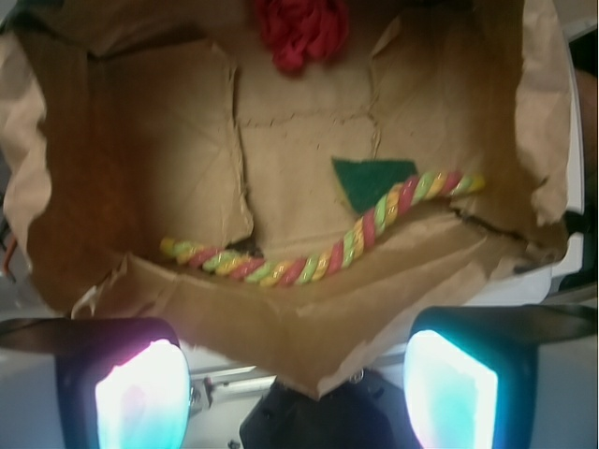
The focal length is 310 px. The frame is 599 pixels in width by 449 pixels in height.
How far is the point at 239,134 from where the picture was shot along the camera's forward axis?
227mm

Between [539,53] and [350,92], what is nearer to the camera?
[539,53]

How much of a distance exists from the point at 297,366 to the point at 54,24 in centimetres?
22.4

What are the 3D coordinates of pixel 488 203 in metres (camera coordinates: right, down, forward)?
(0.136, -0.017, 0.201)

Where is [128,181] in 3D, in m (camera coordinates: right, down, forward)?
(-0.118, -0.036, 0.231)

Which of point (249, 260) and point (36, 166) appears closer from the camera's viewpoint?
point (36, 166)

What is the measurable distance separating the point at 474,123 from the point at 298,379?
0.686 ft

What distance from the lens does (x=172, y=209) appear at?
23.5cm

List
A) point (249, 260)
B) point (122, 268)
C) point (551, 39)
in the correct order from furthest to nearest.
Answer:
point (249, 260) > point (122, 268) > point (551, 39)

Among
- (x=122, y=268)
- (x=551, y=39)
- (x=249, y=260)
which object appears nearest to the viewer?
(x=551, y=39)

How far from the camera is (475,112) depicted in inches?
8.33

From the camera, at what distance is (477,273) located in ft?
0.497

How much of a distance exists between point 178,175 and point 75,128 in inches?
2.88

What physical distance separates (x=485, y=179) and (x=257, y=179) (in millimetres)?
161

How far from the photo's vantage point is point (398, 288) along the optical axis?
17.4cm

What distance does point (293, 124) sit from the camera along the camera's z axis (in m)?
0.229

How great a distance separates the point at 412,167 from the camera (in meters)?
0.209

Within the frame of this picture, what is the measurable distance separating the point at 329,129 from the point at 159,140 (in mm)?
128

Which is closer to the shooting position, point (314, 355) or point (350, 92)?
point (314, 355)

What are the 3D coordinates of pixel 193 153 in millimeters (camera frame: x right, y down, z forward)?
(-68, -57, 231)

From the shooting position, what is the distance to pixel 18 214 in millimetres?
124

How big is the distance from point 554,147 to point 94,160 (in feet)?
0.885

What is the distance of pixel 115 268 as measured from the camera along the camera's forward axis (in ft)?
0.556
